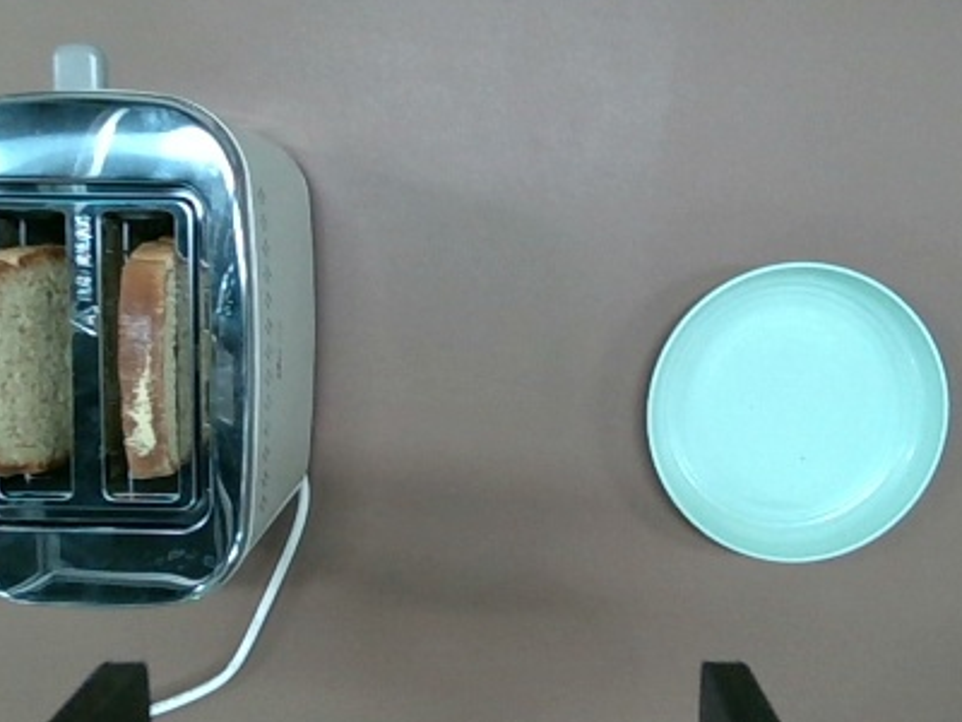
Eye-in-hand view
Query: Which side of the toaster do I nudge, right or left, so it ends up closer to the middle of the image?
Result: left
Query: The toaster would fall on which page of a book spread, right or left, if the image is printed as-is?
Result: left
